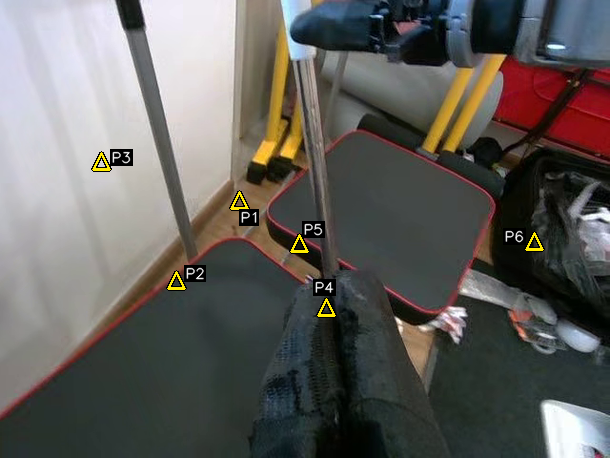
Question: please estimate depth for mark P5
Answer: 54.9 centimetres

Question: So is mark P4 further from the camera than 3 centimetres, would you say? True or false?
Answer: true

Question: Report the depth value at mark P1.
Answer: 117.1 centimetres

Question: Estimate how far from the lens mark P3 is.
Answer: 63.2 centimetres

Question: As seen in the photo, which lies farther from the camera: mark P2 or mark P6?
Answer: mark P6

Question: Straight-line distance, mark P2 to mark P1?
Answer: 77.6 centimetres

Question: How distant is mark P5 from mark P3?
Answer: 36.3 centimetres

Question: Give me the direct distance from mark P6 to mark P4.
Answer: 104.5 centimetres

